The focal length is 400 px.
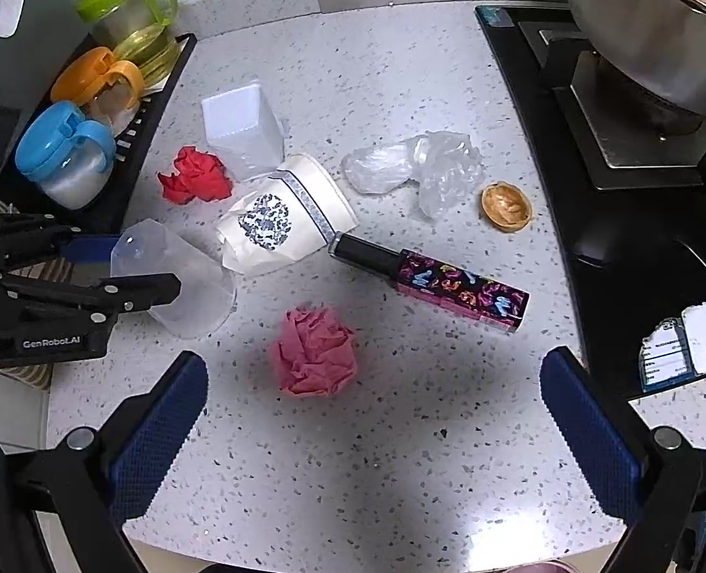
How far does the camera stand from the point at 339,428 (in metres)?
0.230

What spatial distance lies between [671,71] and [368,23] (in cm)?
32.1

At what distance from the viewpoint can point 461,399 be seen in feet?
0.736

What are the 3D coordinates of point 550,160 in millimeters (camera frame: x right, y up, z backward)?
(149, 93, -268)

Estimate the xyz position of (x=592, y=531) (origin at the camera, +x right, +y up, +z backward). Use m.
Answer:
(0.138, -0.152, -0.177)

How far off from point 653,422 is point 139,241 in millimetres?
335

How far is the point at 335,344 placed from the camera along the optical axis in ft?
0.705

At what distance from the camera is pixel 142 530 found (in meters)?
0.217

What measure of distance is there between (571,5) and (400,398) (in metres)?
0.311

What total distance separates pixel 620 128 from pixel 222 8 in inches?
17.77

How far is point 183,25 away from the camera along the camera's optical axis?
0.400 metres

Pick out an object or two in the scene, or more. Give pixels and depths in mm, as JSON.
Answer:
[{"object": "pink ball", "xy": [314, 351], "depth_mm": 218}, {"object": "nut shell", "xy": [505, 206], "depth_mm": 257}, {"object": "hob", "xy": [699, 183], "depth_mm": 228}, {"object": "steel pan", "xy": [680, 13], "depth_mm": 128}]

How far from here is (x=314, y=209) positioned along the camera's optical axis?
26.4 cm

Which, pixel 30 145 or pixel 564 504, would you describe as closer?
pixel 564 504

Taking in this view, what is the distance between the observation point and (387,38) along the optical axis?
36.1 cm

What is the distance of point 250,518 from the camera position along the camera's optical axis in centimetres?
21.5

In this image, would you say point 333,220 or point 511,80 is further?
point 511,80

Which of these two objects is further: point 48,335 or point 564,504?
point 564,504
